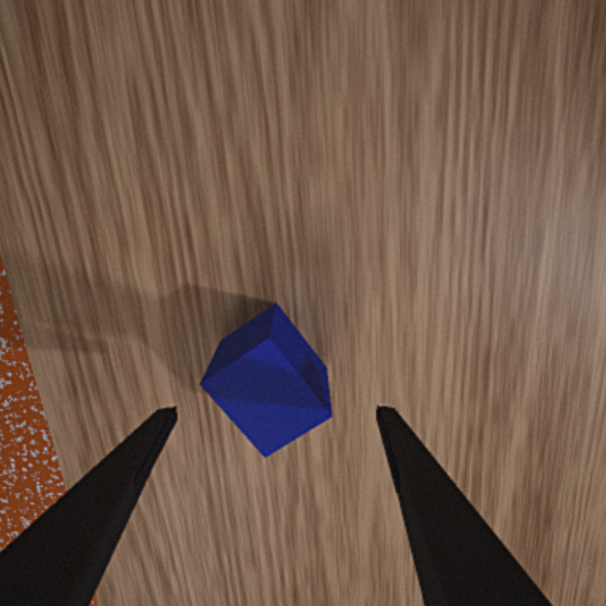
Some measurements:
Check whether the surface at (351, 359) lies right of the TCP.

yes

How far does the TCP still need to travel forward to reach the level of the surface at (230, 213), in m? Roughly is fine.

0.03 m

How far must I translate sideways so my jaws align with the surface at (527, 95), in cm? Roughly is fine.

right: 8 cm

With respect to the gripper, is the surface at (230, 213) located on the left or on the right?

left

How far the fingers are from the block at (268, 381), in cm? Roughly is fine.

1 cm

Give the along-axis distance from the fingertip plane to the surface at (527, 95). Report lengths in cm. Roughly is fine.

3 cm

